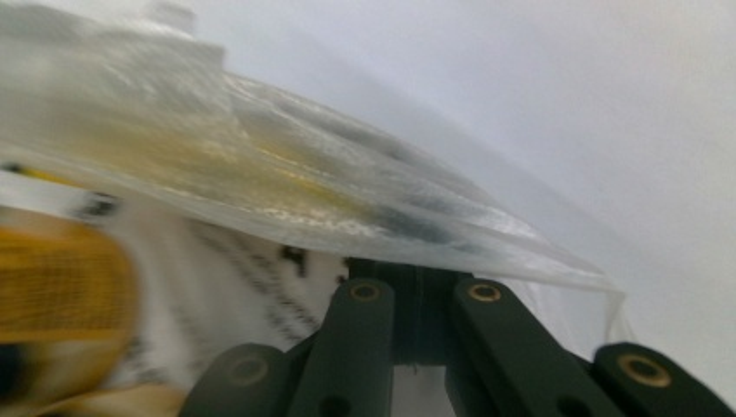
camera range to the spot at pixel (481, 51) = 14.8cm
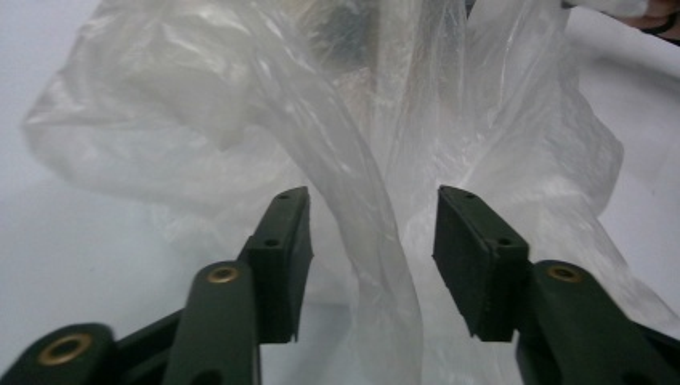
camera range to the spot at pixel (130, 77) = 16.5cm
